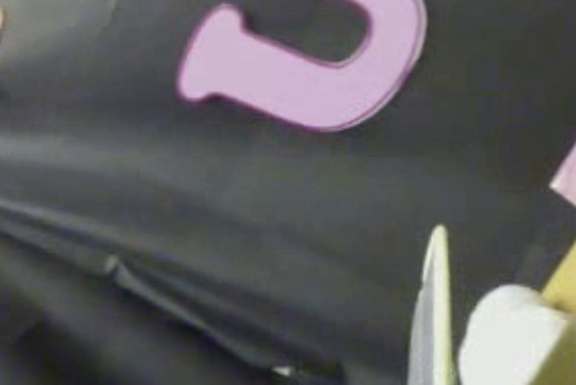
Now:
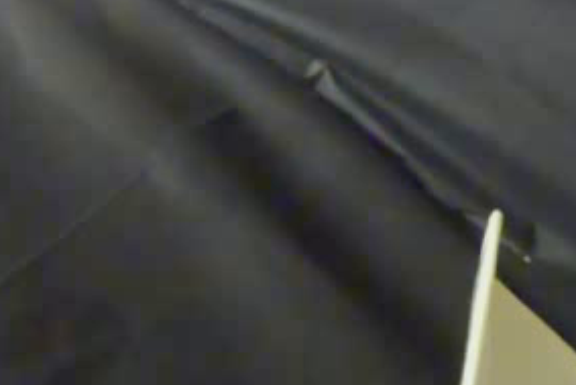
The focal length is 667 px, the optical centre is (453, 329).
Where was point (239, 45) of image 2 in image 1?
[41, 248]
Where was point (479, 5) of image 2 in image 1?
[239, 171]
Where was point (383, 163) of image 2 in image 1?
[183, 336]
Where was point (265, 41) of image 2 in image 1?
[64, 239]
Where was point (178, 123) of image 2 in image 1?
out of view
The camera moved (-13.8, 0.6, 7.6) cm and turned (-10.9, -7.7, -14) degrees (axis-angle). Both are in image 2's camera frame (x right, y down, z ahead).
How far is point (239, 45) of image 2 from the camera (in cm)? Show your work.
Same point in image 1: (41, 248)
Lens distortion: too large to triangulate
Depth ≈ 79.3 cm
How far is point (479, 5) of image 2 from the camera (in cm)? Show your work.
Same point in image 1: (239, 171)
Lens distortion: too large to triangulate
Depth ≈ 77.3 cm
